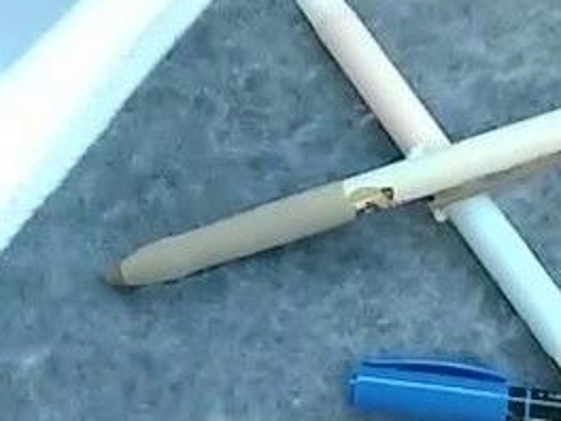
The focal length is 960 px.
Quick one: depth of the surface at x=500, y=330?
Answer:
24.4 cm, roughly.
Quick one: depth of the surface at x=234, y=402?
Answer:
24.9 cm, roughly.
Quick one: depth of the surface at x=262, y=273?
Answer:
26.0 cm, roughly.
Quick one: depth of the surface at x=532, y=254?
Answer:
24.3 cm, roughly.
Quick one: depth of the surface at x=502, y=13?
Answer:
27.7 cm, roughly.
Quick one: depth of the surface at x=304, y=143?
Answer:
27.0 cm, roughly.
